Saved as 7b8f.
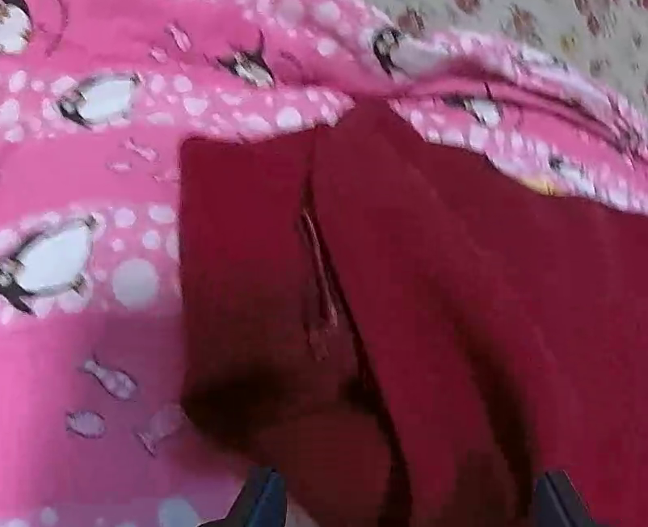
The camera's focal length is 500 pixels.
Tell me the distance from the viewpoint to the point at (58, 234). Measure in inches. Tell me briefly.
Close to 8.1 in.
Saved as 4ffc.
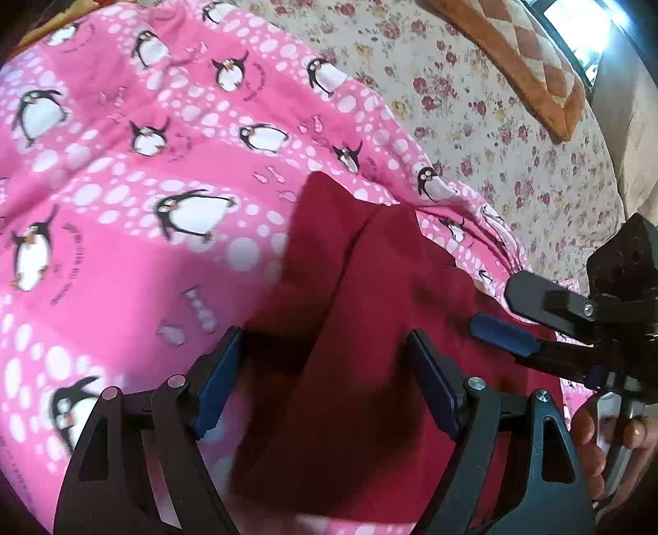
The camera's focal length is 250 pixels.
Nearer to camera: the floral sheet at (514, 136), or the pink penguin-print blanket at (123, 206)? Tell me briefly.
The pink penguin-print blanket, it seems.
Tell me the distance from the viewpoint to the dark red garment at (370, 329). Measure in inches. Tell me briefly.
Estimated at 4.7 in.
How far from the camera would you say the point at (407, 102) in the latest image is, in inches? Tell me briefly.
Around 11.2 in.
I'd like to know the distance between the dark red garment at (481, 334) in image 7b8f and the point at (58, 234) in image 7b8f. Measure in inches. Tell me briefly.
Looks like 7.4 in.
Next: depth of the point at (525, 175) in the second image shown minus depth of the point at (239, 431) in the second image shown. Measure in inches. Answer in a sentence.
Depth difference is 9.9 in.
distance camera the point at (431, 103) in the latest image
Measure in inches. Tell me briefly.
Looks like 11.2 in.
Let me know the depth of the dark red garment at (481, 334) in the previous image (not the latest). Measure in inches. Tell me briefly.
7.1 in from the camera.
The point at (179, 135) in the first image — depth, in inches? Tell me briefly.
Estimated at 11.2 in.
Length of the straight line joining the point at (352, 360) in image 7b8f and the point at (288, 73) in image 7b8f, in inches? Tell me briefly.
approx 10.4 in
